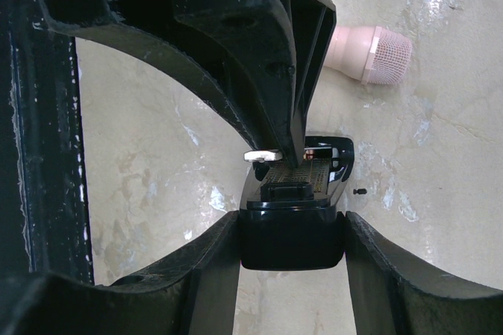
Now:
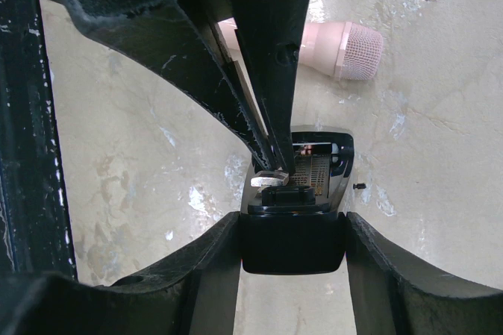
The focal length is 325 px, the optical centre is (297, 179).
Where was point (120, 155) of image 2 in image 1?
[143, 153]
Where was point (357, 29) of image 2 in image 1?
[387, 34]
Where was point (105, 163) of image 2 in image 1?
[127, 160]
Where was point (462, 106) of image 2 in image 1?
[486, 113]
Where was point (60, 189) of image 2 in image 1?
[81, 185]
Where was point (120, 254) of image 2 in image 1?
[138, 252]
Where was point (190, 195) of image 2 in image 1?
[211, 194]
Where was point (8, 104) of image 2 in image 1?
[35, 100]
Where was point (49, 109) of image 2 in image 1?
[75, 105]
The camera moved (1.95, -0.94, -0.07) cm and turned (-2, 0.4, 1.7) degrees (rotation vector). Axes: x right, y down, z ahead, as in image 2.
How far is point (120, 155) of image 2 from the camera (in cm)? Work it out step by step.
Same point in image 1: (143, 153)
Lens distortion: small
Without the rotation = (143, 153) rotated by (2, -0.4, -1.7) degrees = (139, 146)
Parallax in x = 139 - 120 = 19 px
Pixels from centre = 139 - 297 = -158 px
Depth = (focal length * move right - pixels from centre * move ahead) / parallax = (325 * 1.95 - (-158) * (-0.07)) / 19 = (633.75 - 11.06) / 19 = 622.69 / 19 = 32.8 cm
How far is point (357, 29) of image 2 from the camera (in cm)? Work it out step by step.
Same point in image 1: (387, 34)
Lens distortion: small
Without the rotation = (387, 34) rotated by (2, -0.4, -1.7) degrees = (381, 18)
Parallax in x = 381 - 357 = 24 px
Pixels from centre = 381 - 297 = 84 px
Depth = (focal length * move right - pixels from centre * move ahead) / parallax = (325 * 1.95 - 84 * (-0.07)) / 24 = (633.75 - (-5.88)) / 24 = 639.63 / 24 = 26.7 cm
